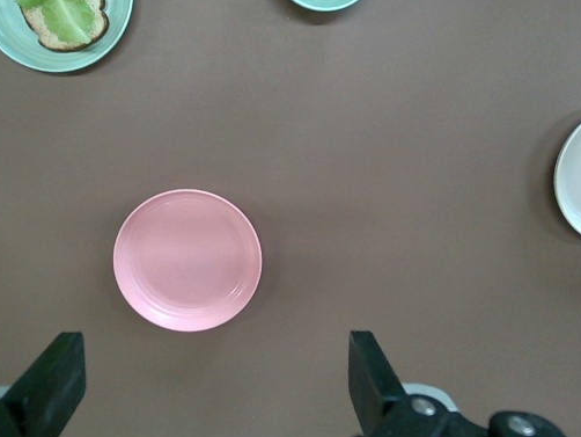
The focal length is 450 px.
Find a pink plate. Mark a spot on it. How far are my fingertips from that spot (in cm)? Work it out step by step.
Where the fingertips would meet: at (218, 340), depth ≈ 16.4 cm
Pink plate: at (188, 260), depth ≈ 62.3 cm
Ahead = object depth − fingertip depth = 62.3 − 16.4 = 45.9 cm
Right of the fingertips ≈ -7.1 cm
Down from the fingertips ≈ 6.2 cm
Straight-line distance = √(ahead² + right² + down²) = √(45.9² + (-7.1)² + 6.2²) = 46.9 cm
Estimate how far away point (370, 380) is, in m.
0.121
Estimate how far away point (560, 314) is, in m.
0.645
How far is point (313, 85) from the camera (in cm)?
59.4
